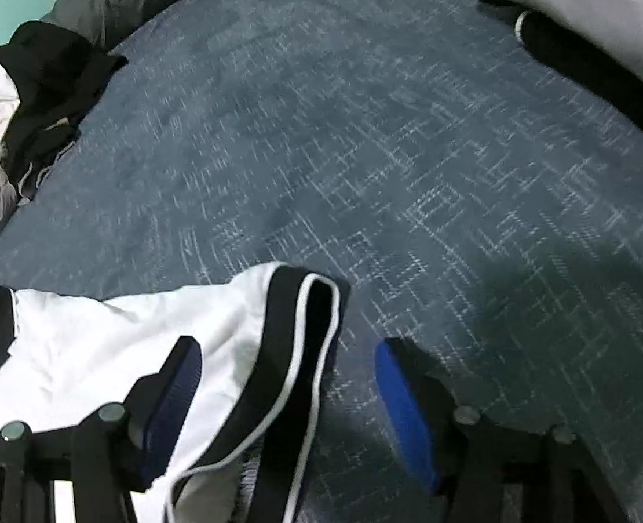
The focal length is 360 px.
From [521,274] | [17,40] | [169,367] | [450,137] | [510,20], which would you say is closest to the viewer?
[169,367]

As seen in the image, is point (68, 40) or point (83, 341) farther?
point (68, 40)

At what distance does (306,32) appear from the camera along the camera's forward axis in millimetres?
247

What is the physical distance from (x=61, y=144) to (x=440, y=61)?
440mm

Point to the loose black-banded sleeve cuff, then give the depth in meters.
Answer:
[289,348], 0.123 meters

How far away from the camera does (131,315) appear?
159 millimetres

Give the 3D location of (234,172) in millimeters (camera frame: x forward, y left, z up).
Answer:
(197, 50, 51)

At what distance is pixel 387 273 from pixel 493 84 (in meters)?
0.12

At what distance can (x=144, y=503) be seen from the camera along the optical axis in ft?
0.37

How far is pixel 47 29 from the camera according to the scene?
1.181ft

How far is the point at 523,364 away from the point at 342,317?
7.0 centimetres

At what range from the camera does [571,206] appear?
112 millimetres

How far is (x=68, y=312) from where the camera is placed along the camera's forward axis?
0.589 feet

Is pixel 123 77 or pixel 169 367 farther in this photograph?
pixel 123 77

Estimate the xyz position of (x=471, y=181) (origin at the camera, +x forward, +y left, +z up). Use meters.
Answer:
(0.136, -0.063, 0.033)

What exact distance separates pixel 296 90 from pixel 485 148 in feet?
0.43

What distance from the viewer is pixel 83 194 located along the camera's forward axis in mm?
271

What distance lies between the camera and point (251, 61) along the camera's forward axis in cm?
25.9
